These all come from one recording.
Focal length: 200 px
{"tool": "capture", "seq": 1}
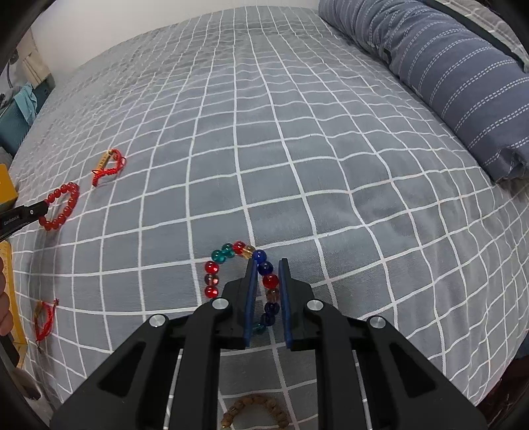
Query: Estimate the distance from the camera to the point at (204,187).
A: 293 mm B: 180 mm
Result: B: 180 mm
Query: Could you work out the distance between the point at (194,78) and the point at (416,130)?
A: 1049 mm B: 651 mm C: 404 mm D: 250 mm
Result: C: 404 mm
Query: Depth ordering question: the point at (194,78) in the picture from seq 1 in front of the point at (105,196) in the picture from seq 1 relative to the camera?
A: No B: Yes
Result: A: No
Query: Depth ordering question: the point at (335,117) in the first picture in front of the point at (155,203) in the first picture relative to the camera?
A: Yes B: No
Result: B: No
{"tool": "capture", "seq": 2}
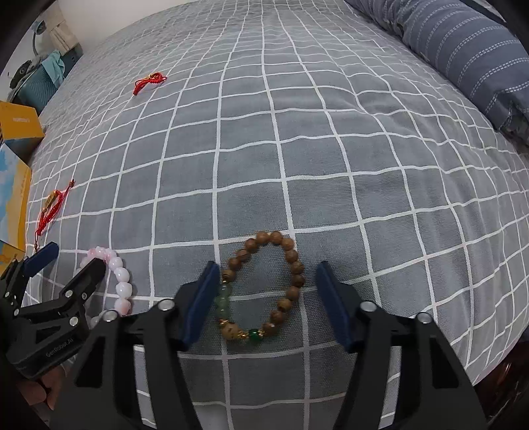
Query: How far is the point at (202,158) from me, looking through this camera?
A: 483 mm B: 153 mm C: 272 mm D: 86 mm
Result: B: 153 mm
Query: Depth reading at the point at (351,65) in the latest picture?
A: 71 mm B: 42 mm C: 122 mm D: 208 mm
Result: D: 208 mm
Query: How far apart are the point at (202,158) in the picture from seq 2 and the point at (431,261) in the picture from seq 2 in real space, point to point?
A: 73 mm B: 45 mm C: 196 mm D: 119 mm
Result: C: 196 mm
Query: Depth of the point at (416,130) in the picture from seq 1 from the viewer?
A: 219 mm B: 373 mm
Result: A: 219 mm
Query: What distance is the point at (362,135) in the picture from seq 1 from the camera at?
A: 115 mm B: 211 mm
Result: B: 211 mm
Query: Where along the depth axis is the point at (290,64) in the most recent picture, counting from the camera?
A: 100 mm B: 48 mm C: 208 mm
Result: C: 208 mm
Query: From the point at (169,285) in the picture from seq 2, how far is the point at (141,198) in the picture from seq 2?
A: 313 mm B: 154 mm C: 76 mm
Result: C: 76 mm
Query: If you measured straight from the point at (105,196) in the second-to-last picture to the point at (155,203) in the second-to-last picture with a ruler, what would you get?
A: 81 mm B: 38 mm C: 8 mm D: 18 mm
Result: A: 81 mm
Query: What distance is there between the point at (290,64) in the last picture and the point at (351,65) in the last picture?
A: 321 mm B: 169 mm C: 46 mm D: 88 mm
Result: D: 88 mm
